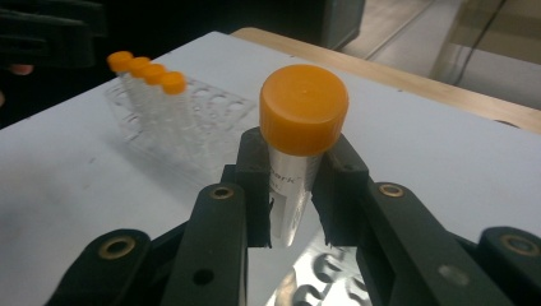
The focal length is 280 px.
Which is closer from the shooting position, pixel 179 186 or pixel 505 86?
pixel 179 186

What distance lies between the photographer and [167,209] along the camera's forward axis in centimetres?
28.6

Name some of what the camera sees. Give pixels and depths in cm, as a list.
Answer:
- orange screw cap (294, 144): 7.6 cm

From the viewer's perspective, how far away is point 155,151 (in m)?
0.343

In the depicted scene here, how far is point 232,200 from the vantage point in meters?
0.070

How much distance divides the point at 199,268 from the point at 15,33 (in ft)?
0.530

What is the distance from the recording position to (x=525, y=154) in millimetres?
333

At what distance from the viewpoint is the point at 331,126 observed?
0.072 meters

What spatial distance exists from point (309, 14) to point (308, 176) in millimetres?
1574

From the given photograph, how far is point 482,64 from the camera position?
5.950ft

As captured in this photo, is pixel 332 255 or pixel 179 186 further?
pixel 179 186

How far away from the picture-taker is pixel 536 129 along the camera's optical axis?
1.300 feet

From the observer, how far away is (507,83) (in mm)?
1662

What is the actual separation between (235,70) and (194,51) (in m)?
0.113

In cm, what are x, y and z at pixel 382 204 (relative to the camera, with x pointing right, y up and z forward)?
(2.8, -1.3, 6.9)

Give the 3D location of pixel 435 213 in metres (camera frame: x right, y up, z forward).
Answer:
(0.167, -0.062, 0.279)

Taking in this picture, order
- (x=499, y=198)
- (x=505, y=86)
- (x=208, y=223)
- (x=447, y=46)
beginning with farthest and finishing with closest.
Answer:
(x=505, y=86), (x=447, y=46), (x=499, y=198), (x=208, y=223)

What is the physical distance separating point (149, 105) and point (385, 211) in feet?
0.877
